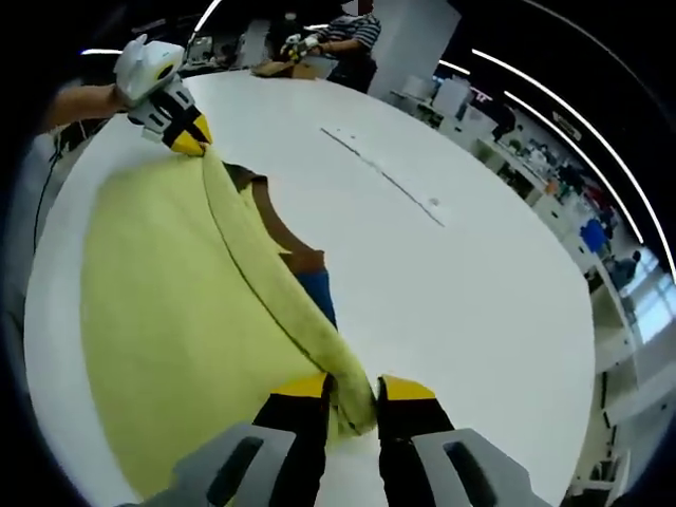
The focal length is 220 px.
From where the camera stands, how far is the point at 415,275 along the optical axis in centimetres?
20.0

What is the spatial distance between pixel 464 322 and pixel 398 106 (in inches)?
112.55

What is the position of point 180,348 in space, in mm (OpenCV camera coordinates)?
(-100, 45, 99)

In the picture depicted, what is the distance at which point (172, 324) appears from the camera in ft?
0.342

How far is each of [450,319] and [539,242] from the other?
443 millimetres

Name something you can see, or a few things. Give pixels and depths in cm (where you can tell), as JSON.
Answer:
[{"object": "person", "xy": [350, 42]}, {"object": "worktop", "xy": [444, 296], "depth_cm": 19.4}, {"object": "garment", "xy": [169, 296], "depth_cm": 11.2}]

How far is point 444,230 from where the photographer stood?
26.1 cm

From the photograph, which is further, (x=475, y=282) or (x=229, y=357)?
(x=475, y=282)

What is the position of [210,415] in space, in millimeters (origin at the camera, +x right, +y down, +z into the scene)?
(-75, 78, 86)

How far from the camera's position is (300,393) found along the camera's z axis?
0.084 metres

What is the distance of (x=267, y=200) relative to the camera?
20.1cm

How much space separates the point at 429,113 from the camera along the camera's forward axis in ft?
6.535

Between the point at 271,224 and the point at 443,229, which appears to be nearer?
the point at 271,224

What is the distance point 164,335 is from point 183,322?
17 millimetres

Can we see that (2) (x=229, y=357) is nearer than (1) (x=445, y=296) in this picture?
Yes

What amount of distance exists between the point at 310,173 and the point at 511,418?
335mm

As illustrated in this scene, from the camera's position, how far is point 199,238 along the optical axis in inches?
5.78

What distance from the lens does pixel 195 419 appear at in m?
0.081
